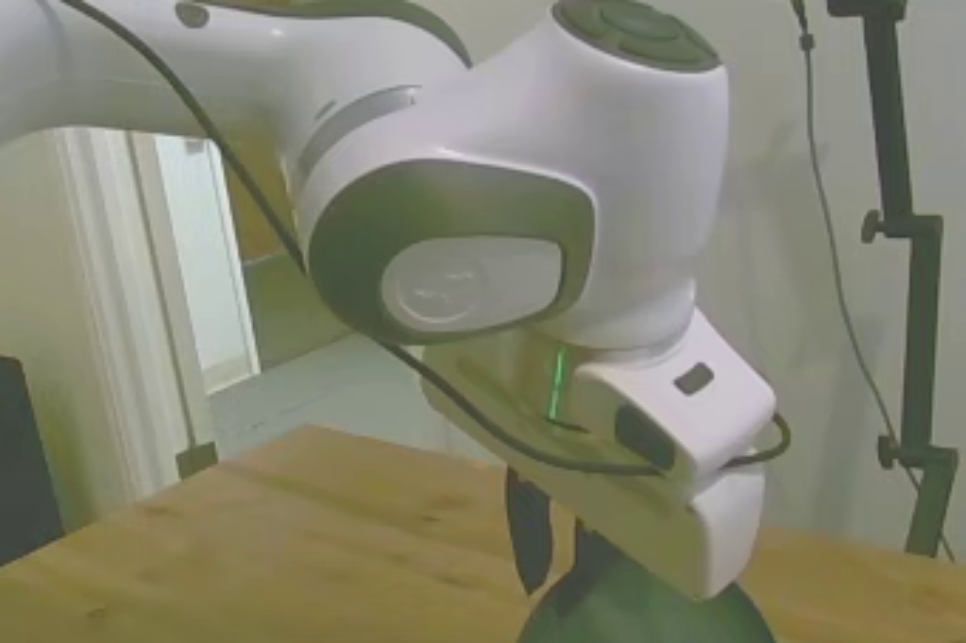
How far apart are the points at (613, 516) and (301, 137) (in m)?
0.235
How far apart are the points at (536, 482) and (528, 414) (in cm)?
4.9
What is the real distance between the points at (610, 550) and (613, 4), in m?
0.284
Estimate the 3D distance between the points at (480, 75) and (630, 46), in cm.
5.8
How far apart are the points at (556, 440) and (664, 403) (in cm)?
8.8
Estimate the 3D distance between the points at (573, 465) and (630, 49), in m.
0.222
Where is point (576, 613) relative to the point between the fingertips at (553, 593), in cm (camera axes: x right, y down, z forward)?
1.1, 0.5, -2.3
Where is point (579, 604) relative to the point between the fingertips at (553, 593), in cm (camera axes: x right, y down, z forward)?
1.1, -0.2, -3.2
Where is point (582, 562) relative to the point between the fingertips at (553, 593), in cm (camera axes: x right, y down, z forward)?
1.1, -3.0, -5.1
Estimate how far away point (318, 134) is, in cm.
44.2
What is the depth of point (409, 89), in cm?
43.9
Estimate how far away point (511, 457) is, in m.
0.584
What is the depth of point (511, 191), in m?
0.409
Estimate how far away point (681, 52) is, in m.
0.415
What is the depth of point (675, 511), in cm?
50.9
